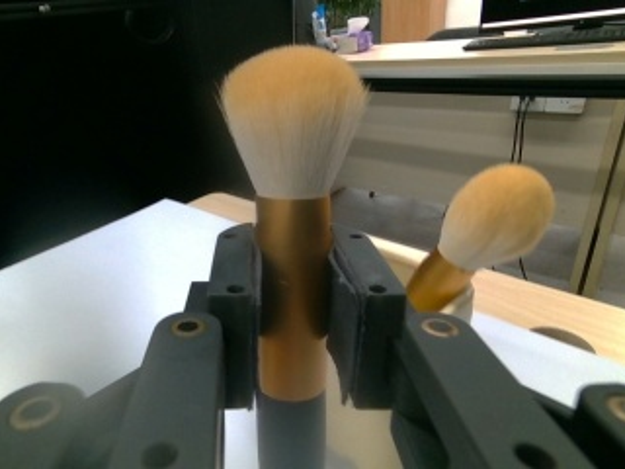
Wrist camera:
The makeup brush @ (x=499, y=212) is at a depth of 0.19 m.
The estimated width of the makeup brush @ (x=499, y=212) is 0.04 m.
